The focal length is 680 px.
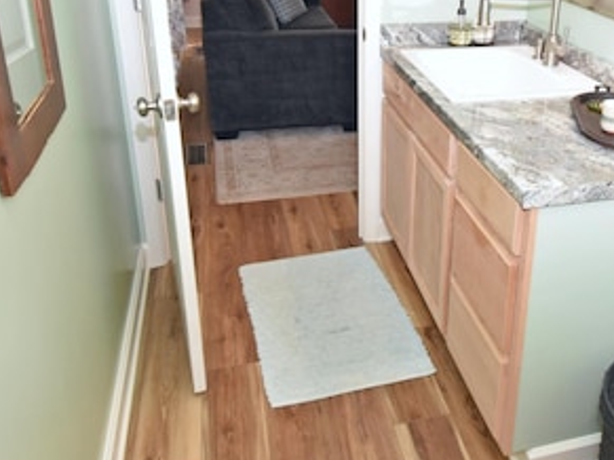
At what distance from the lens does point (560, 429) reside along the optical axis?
5.61ft

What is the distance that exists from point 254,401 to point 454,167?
92cm

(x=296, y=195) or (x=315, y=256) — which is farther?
(x=296, y=195)

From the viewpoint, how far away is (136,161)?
266 centimetres

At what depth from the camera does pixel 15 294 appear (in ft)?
3.93

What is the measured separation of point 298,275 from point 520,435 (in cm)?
121

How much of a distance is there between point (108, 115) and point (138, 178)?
411 mm

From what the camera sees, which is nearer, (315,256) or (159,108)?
(159,108)

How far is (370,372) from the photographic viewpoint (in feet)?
7.18

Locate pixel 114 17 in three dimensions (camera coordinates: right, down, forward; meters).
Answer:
(-0.64, -0.72, 2.41)

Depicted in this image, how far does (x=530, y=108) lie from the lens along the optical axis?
183cm

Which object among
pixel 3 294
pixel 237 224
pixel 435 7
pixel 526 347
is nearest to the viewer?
pixel 3 294

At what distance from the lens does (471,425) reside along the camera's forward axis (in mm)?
1963

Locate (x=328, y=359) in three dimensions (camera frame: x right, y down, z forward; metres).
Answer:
(0.08, 0.41, 2.26)

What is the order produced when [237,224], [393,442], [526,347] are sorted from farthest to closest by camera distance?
[237,224], [393,442], [526,347]

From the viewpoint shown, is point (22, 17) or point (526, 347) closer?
point (22, 17)

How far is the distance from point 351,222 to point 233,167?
0.89m

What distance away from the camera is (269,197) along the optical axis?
335 cm

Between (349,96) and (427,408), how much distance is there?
2299 mm

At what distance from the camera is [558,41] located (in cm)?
217

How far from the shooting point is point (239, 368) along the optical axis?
89.1 inches

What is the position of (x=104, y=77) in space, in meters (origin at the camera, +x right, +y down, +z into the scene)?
(-0.62, -0.49, 2.26)

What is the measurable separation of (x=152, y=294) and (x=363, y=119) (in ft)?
3.38
